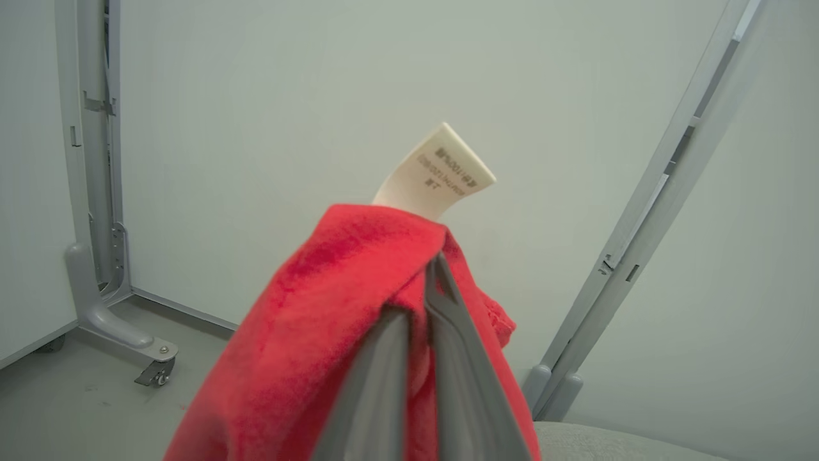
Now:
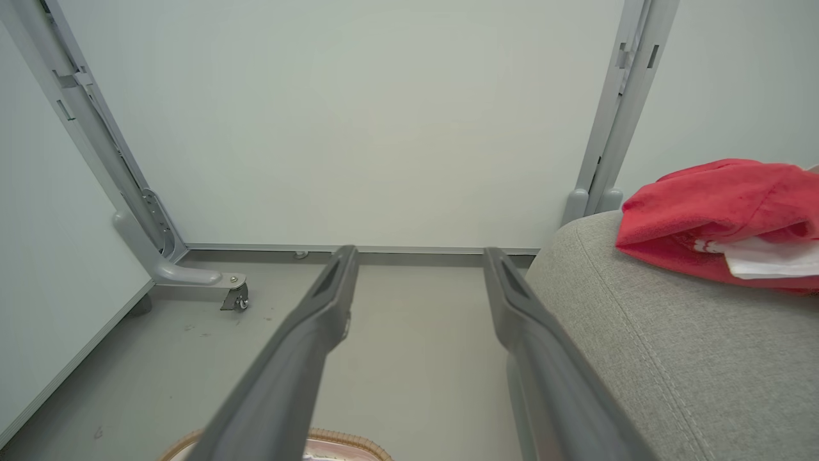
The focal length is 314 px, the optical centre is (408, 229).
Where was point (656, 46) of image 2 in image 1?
[637, 265]
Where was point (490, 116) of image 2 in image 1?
[478, 275]
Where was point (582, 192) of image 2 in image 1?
[546, 369]
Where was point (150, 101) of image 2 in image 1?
[164, 151]
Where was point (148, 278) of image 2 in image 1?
[74, 318]
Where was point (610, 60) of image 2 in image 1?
[595, 263]
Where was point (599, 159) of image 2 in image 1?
[569, 340]
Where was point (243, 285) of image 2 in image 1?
[171, 360]
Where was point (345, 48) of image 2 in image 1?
[365, 177]
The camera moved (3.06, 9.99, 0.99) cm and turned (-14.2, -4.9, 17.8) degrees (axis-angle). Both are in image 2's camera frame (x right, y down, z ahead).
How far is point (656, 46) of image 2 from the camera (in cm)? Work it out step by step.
In image 1: (637, 265)
Lens distortion: too large to triangulate
Estimated depth: about 50.2 cm
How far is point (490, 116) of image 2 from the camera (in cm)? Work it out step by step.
In image 1: (478, 275)
Lens distortion: small
Corrected for the turn = (478, 275) rotated by (14.2, 4.9, -17.8) degrees = (506, 170)
Shift in y = 170 - 116 = 54 px
Pixels from centre = 170 - 229 = -59 px
Depth = (focal length * move down - pixels from centre * move ahead) / shift = (314 * 9.99 - (-59) * 0.99) / 54 = (3136.86 - (-58.41)) / 54 = 3195.27 / 54 = 59.2 cm
